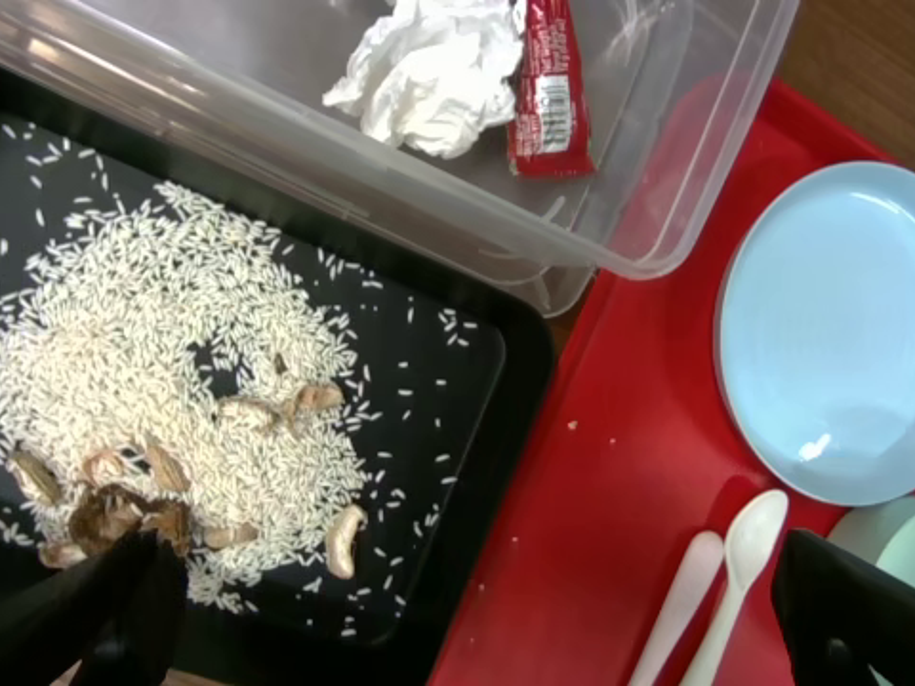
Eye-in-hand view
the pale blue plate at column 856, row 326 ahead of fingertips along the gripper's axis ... 252mm
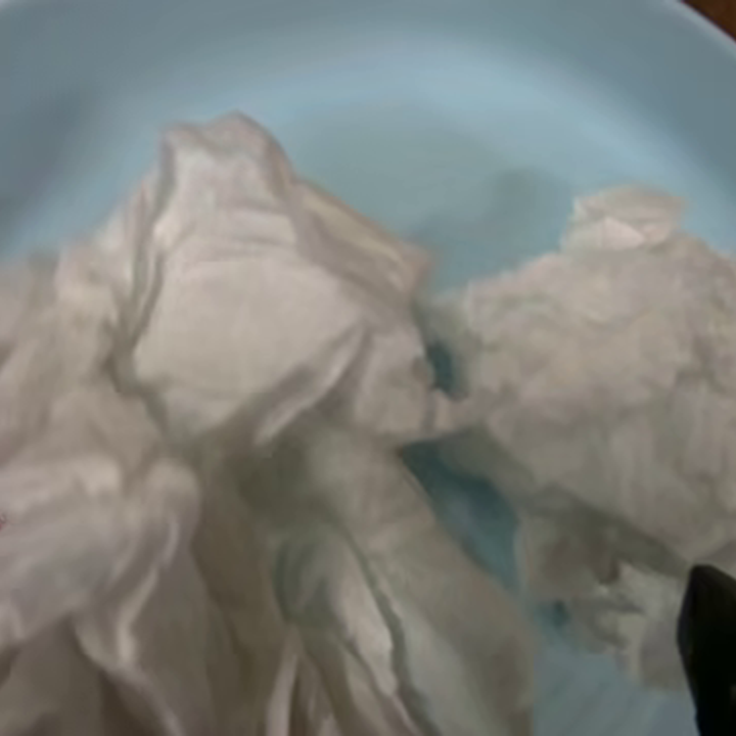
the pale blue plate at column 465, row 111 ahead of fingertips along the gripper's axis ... 51mm
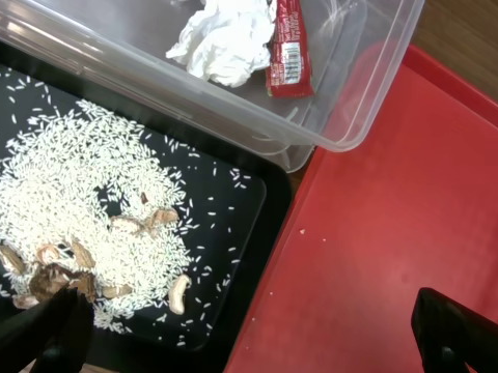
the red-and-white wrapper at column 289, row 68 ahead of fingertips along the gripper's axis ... 225mm
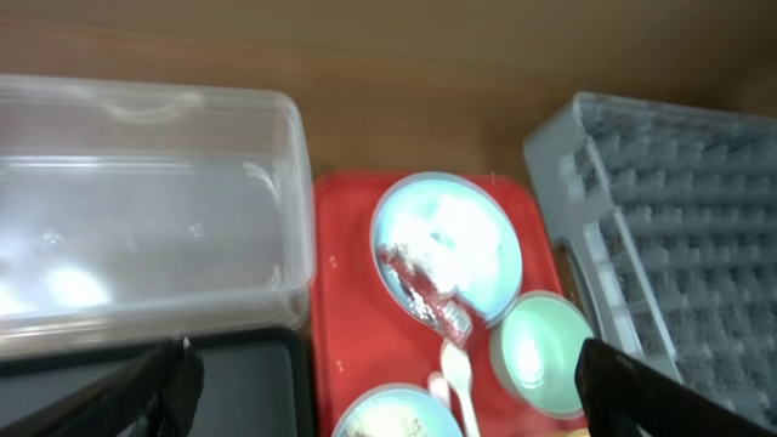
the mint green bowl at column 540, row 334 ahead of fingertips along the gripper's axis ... 279mm
